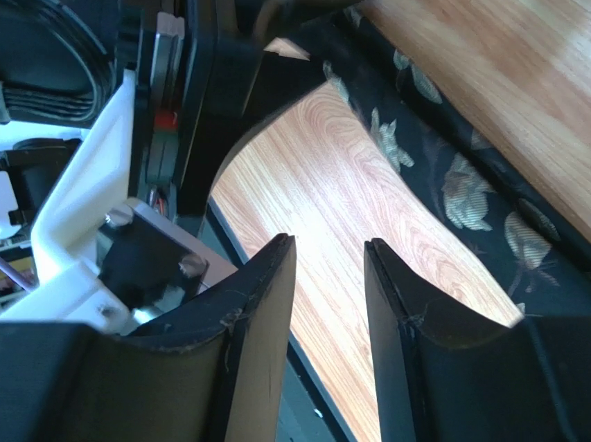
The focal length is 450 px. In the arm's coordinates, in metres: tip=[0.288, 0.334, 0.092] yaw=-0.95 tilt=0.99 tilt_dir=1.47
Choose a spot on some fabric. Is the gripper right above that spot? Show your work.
Fabric: pixel (556, 277)
Where the gripper would land: (456, 196)
Error right in the image: about 0.045 m
Error up in the image: about -0.023 m
Image right, in the arm's axes = (cos(yaw), sin(yaw)) = (cos(-0.95), sin(-0.95)) = (0.582, -0.813)
Image up, in the arm's axes = (-sin(yaw), cos(yaw)) = (0.813, 0.582)
Move = error right * image right + error up * image up = 0.045 * (0.582, -0.813) + (-0.023) * (0.813, 0.582) = (0.007, -0.050) m
Target = tip + move = (0.288, 0.334) + (0.007, -0.050) = (0.295, 0.284) m
Length of the move = sqrt(0.007^2 + (-0.050)^2) = 0.050 m
Lined up (within 0.02 m)? 0.050 >= 0.02, so no
